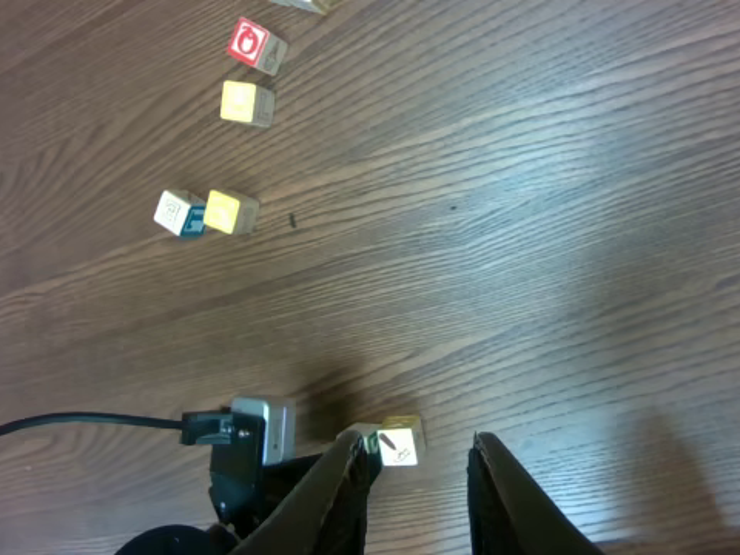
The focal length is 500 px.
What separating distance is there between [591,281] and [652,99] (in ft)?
0.438

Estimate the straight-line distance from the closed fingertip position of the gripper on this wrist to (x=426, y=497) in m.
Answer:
0.370

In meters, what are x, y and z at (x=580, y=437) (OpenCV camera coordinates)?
(0.163, 0.124, 0.374)

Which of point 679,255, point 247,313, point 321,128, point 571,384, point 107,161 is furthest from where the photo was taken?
point 107,161

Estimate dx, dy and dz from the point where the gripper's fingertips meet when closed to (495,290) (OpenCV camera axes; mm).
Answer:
(90, -24, 290)

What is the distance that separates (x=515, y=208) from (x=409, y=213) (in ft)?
0.277

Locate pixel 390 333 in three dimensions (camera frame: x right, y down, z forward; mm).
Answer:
(18, 47, 421)

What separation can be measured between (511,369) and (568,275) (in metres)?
0.086

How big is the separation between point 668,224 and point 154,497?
1.803 feet

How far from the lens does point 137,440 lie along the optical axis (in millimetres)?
538

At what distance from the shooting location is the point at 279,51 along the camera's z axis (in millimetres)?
416

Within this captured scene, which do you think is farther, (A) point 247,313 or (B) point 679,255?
(A) point 247,313

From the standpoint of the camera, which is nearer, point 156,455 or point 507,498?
point 507,498

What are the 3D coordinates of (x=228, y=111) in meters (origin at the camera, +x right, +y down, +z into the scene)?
(-0.113, -0.134, 0.414)

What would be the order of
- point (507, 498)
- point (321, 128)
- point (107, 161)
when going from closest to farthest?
point (507, 498), point (321, 128), point (107, 161)

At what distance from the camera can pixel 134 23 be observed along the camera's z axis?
0.474 m

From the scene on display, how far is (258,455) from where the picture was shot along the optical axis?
322 millimetres

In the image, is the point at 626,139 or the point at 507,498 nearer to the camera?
the point at 507,498

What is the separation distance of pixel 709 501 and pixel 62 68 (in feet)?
2.236

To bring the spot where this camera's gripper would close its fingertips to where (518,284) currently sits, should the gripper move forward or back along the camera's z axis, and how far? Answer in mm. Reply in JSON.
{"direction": "forward", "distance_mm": 283}

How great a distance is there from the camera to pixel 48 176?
21.04 inches

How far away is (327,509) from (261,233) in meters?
0.403

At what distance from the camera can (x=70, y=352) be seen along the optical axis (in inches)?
21.88

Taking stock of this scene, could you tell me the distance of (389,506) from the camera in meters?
0.443

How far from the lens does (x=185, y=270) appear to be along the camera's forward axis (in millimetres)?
488

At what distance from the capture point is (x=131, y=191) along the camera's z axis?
0.499 metres

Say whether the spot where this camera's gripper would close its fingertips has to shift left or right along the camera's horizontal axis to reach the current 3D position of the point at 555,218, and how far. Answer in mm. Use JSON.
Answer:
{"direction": "right", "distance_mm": 130}
